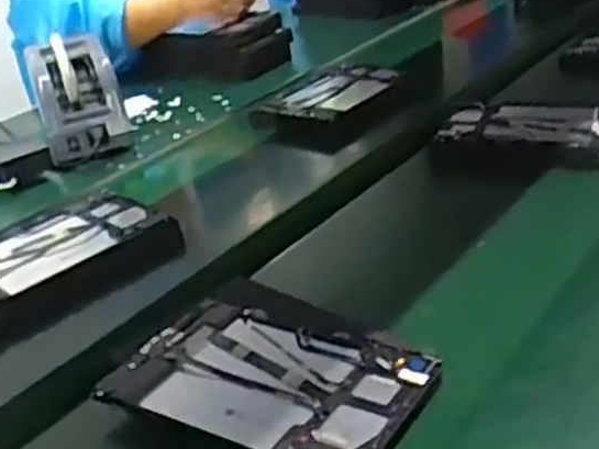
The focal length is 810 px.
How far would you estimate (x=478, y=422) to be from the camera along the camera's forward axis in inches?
23.27

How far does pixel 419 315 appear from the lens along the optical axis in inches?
28.50

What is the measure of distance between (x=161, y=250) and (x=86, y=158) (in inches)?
12.41

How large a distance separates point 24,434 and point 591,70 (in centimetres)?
100.7

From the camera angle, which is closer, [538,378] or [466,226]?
[538,378]

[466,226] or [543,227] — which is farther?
[466,226]

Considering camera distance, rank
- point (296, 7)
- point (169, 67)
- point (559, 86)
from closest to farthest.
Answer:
point (559, 86), point (169, 67), point (296, 7)

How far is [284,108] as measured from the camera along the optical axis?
121.0cm

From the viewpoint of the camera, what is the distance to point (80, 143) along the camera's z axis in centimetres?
114.7

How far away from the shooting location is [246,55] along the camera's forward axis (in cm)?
143.1

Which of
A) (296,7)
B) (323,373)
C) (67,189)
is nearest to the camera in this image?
(323,373)

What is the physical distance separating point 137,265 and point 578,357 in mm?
474

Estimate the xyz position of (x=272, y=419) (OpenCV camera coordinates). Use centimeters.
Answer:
(-2.0, 14.3, 59.5)

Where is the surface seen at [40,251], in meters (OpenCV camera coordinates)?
(-0.278, 0.029, 0.885)

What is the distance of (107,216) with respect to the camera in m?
0.966

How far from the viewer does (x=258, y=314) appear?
722mm

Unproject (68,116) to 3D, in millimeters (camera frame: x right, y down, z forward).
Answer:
(-319, -149, 1141)

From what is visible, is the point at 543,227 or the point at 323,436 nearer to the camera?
the point at 323,436

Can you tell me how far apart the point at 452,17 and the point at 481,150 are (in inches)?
32.10

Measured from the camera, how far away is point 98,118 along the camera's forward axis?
3.768 feet

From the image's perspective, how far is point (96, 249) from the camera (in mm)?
878

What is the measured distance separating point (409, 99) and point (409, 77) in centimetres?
5.6

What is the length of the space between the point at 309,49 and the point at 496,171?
3.090 feet
